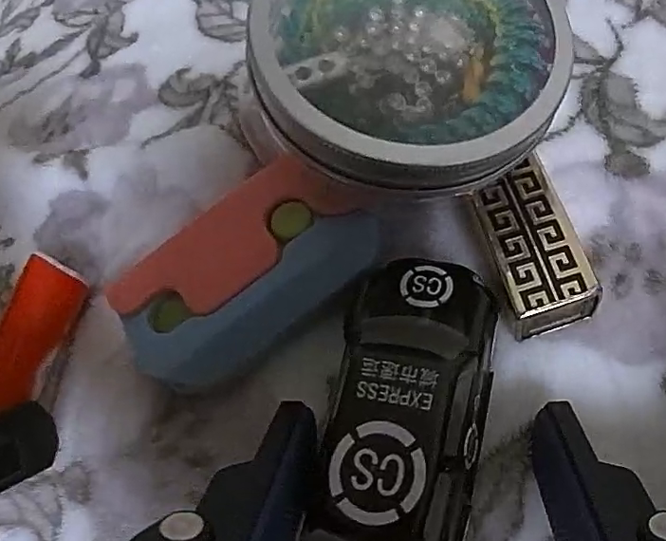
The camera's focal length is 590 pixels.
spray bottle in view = false
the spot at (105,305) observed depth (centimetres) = 16.7
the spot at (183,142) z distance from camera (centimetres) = 18.0
